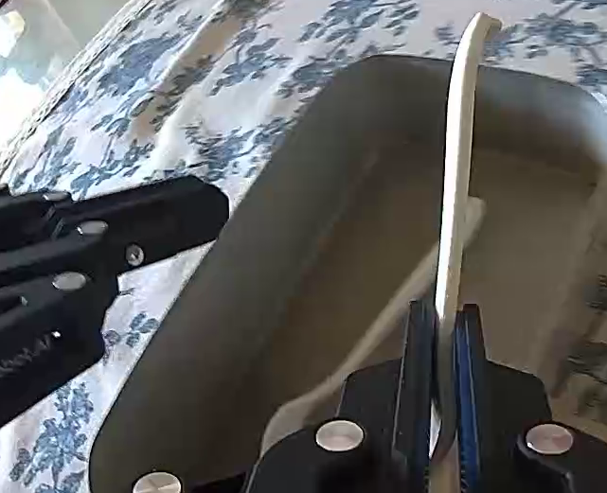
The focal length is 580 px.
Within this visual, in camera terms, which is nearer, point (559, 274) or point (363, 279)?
point (559, 274)

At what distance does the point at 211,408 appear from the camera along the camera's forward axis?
228 millimetres

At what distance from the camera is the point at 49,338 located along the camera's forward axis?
107 millimetres

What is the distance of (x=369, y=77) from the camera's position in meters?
0.239

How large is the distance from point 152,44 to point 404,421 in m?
0.418

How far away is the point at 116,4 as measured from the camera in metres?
0.525

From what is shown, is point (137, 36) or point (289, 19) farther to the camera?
point (137, 36)

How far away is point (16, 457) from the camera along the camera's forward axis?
0.275 metres

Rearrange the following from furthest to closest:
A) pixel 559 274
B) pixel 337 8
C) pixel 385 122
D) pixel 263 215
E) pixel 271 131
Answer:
pixel 337 8 → pixel 271 131 → pixel 385 122 → pixel 263 215 → pixel 559 274

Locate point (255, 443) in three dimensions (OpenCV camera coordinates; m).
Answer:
(-0.022, 0.078, 0.224)

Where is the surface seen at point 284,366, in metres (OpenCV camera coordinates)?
(-0.009, 0.049, 0.237)

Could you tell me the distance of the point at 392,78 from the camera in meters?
0.237

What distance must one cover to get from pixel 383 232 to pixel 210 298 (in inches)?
3.23

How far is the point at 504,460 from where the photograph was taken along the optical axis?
0.077 m

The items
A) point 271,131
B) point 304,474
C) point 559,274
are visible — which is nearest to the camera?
point 304,474

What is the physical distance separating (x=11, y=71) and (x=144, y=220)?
51.0cm

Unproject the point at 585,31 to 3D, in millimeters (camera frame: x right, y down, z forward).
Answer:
(147, -114, 269)

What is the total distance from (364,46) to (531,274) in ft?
0.601

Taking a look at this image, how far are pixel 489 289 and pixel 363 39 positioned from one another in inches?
7.42

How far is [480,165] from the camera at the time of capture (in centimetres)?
24.6

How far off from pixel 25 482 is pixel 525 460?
27.9cm

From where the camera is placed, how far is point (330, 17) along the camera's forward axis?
1.185 feet

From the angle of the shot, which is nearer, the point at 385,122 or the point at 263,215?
the point at 263,215
